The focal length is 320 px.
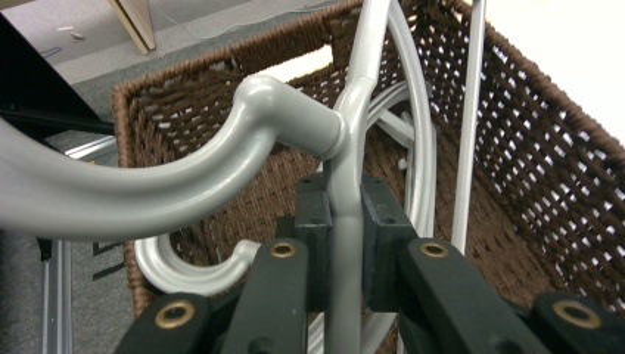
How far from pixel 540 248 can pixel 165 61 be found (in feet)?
5.425

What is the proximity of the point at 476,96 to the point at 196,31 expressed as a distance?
1695 millimetres

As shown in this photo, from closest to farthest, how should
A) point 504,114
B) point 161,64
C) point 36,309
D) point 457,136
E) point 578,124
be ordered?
point 578,124, point 504,114, point 457,136, point 36,309, point 161,64

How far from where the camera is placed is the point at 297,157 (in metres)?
0.321

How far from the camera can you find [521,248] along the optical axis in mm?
254

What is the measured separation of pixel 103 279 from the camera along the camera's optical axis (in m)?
1.060

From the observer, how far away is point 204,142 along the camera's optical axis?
0.300 metres

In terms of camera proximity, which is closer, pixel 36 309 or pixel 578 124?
pixel 578 124

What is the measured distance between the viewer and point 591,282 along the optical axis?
0.210 meters

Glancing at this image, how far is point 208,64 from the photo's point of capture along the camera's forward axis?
9.48 inches

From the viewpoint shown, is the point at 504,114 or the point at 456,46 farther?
the point at 456,46

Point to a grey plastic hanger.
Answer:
[347,170]

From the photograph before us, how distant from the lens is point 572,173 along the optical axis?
0.193 metres

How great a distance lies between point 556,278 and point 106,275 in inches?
48.48

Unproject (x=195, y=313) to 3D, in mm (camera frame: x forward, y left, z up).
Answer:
(58, 21, -25)

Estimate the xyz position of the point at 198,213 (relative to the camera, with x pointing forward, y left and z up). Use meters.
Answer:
(0.067, 0.024, -0.008)

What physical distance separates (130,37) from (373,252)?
6.433 feet

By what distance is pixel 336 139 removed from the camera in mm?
92
